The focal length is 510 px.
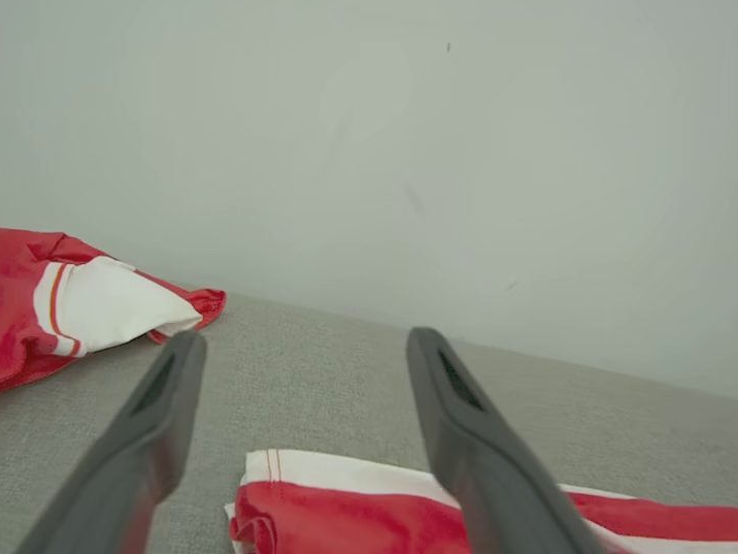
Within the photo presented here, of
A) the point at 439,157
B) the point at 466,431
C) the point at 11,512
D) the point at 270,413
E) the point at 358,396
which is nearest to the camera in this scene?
the point at 466,431

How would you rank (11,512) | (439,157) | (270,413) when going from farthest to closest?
(439,157) → (270,413) → (11,512)

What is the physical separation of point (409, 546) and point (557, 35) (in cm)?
52.5

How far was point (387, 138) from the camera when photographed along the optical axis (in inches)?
22.81

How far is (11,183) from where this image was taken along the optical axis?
54.7 centimetres

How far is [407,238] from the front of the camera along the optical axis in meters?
0.635

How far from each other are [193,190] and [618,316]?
1.859ft

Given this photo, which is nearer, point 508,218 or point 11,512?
point 11,512

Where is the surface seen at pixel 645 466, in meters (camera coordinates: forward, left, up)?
(0.368, -0.182, -0.127)

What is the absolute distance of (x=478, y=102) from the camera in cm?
57.4

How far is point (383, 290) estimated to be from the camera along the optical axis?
2.176ft

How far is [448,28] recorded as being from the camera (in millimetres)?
538

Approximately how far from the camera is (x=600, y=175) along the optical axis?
2.056 feet

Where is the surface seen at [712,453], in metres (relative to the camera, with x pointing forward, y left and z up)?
(0.419, -0.256, -0.132)

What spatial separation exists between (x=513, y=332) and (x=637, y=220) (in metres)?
0.199

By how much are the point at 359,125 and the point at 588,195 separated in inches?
11.11

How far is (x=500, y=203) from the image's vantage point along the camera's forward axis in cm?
62.9

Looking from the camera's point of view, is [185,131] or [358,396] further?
[185,131]

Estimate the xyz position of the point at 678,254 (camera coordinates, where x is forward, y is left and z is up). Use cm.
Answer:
(68.4, -37.7, 2.8)

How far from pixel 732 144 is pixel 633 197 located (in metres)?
0.118

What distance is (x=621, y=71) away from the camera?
0.578 m

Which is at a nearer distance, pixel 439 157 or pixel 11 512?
pixel 11 512

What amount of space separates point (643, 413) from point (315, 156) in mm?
396
